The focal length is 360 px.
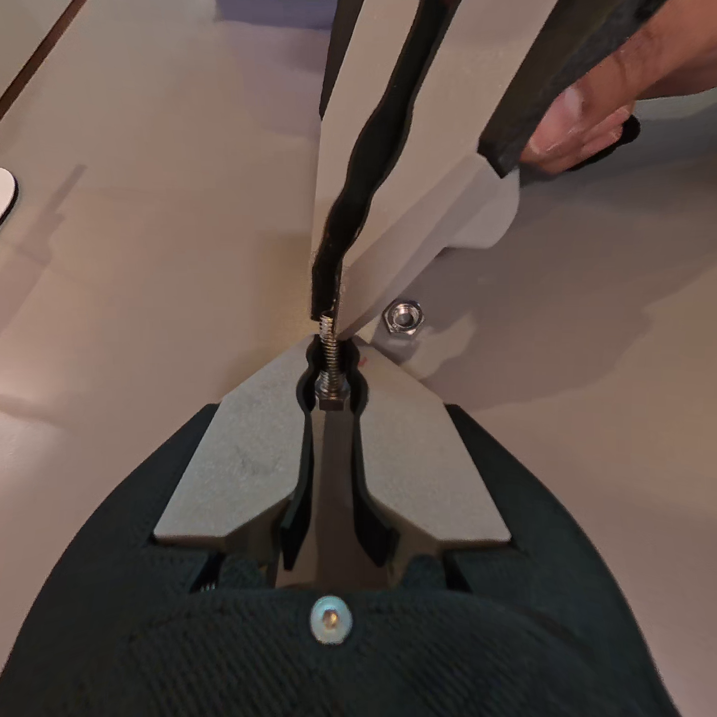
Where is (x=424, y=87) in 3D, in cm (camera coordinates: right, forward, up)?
(1.6, 9.5, 6.9)

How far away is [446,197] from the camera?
92 millimetres

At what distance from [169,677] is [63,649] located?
1.8cm

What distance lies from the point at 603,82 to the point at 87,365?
25.0 centimetres

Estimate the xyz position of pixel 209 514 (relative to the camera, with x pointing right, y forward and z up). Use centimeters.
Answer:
(-2.8, 6.5, -3.0)

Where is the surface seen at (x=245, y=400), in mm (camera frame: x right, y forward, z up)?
(-31, 94, -11)

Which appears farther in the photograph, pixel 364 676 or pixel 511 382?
pixel 511 382

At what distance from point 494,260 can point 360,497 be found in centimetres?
14.7

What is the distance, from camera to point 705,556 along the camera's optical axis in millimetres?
131

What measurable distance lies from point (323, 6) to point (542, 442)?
0.322 meters

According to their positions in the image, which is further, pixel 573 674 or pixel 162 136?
pixel 162 136

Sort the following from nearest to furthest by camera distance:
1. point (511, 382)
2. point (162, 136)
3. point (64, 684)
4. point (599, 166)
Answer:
point (64, 684)
point (511, 382)
point (599, 166)
point (162, 136)

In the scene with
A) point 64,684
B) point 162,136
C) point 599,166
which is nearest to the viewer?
point 64,684

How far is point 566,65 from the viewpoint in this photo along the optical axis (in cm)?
7.5

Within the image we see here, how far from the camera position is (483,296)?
0.174 metres

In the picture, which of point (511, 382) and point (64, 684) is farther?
point (511, 382)

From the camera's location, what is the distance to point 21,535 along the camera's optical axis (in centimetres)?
16.7

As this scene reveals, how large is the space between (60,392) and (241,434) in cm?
17.7

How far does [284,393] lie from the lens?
0.320ft

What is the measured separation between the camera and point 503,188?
12.0 centimetres

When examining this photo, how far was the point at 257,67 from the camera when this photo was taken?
0.253m

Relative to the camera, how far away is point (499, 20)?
0.275 ft

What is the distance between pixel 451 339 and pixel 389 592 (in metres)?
0.130
